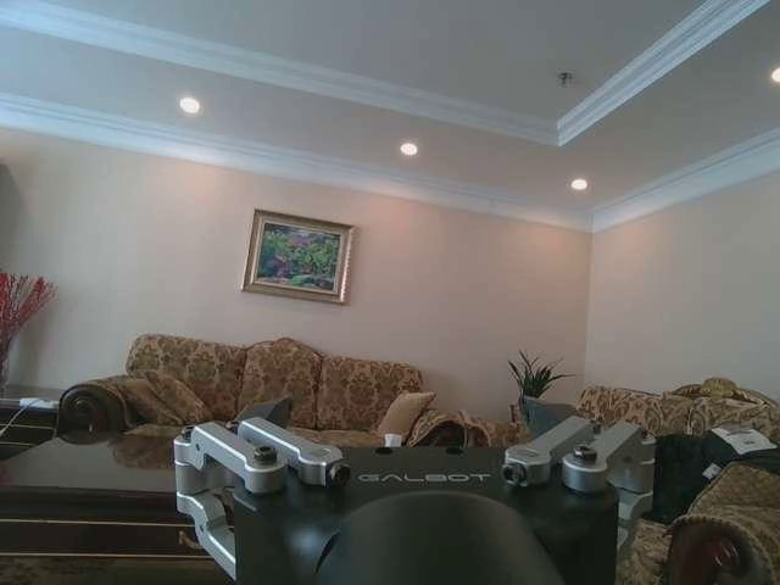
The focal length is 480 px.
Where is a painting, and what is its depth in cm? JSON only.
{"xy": [299, 256], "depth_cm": 363.1}
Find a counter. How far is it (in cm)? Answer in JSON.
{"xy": [73, 489], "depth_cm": 134.7}
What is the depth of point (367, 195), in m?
3.812
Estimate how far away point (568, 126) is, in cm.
300.0
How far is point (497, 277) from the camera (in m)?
3.993
